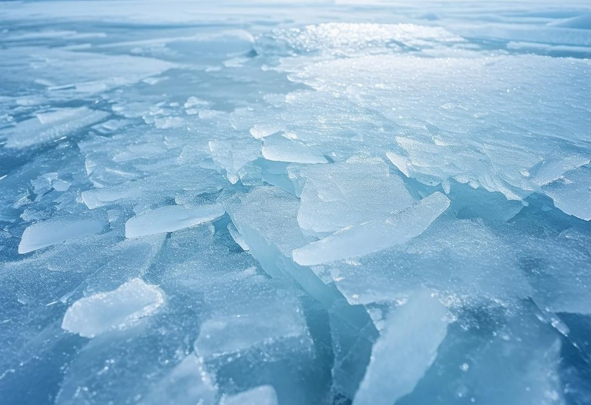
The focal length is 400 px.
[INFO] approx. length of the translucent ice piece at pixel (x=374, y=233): 16.5 inches
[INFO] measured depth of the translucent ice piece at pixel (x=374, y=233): 40.7 inches
